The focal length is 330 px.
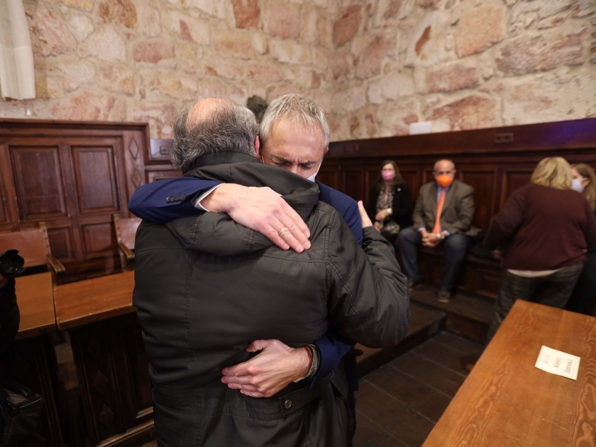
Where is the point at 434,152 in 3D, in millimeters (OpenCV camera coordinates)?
(1576, -820, 3912)

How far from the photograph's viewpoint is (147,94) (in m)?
3.53

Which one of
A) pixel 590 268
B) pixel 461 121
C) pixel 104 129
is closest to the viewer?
pixel 590 268

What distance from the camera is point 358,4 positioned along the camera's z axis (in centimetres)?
460

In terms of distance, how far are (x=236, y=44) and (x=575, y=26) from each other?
3393 mm

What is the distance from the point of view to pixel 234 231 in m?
0.71

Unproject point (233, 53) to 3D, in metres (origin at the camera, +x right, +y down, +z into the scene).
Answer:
(-0.80, -2.11, 4.07)

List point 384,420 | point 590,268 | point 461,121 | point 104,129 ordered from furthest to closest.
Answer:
point 461,121 → point 104,129 → point 590,268 → point 384,420

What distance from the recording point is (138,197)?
0.85m

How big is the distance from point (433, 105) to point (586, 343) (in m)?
3.24

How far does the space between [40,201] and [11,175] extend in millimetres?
307

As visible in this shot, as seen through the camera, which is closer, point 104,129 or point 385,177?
point 104,129

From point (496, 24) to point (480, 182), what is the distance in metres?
1.58

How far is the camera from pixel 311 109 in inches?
43.1

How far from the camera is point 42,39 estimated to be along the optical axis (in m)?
2.88

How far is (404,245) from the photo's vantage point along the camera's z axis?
3.83 meters

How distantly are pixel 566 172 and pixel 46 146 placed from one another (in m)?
4.24

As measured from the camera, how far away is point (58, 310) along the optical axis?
1555 mm

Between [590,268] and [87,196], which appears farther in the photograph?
[87,196]

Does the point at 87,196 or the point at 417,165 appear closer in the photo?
the point at 87,196

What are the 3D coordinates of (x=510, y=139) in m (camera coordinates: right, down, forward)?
(2.07, -0.82, 3.32)

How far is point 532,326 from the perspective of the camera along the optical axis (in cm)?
163

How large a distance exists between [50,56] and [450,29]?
13.5 feet
